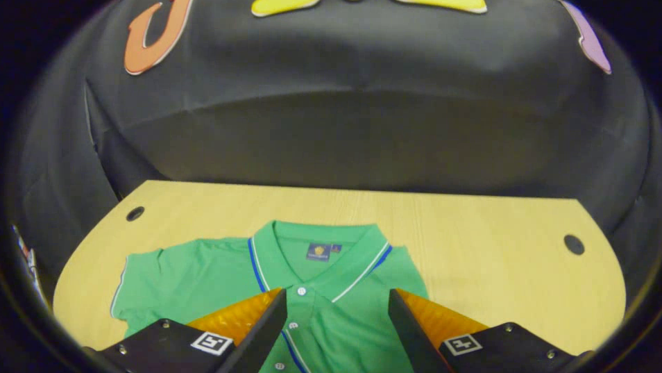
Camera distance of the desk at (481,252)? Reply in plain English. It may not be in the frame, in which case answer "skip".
The desk at (481,252) is at a depth of 226 mm.

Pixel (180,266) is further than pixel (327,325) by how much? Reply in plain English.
Along the optical axis, pixel (180,266) is offset behind pixel (327,325) by 69 mm.

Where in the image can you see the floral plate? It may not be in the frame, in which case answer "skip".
skip

